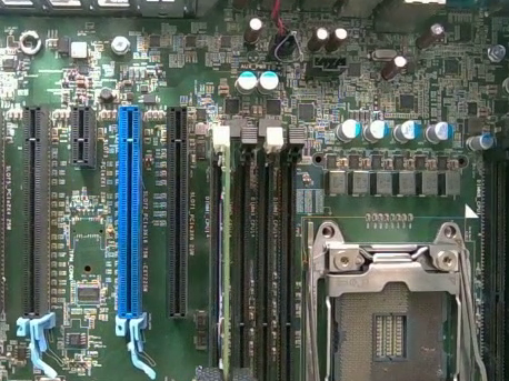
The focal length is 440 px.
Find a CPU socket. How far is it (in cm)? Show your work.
Pixel: (400, 347)
Endpoints: (305, 334), (476, 336)
Size in the image = √((476 − 305)² + (336 − 334)²) = 171 px
True size ≈ 7.8 cm
Depth = focal length × true size / size in the image = 440 × 7.8 / 171 = 20.1 cm
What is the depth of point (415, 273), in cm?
19.2
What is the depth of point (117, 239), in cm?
18.8
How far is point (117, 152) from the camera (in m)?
0.20
